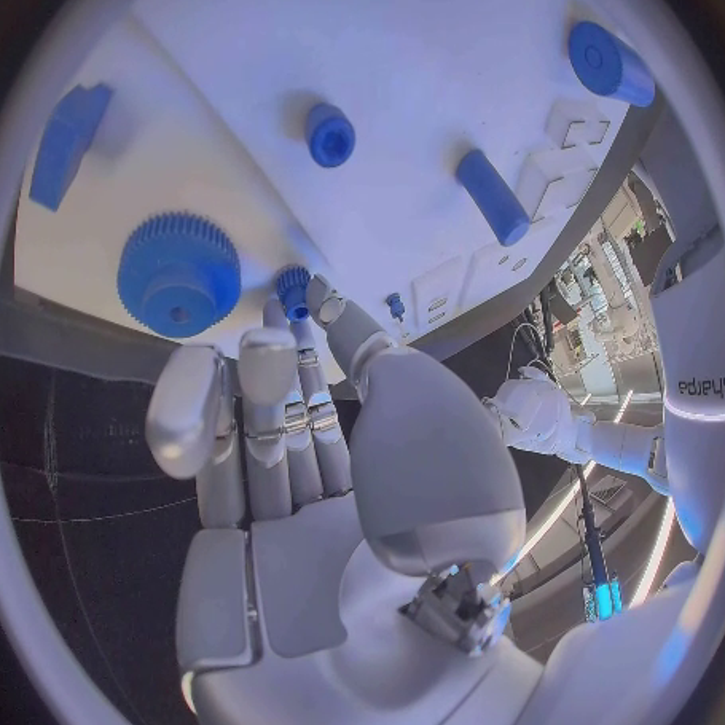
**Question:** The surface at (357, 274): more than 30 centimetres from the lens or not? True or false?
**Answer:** false

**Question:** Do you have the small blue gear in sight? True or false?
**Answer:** true

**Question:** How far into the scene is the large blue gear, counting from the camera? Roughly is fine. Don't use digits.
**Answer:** six centimetres

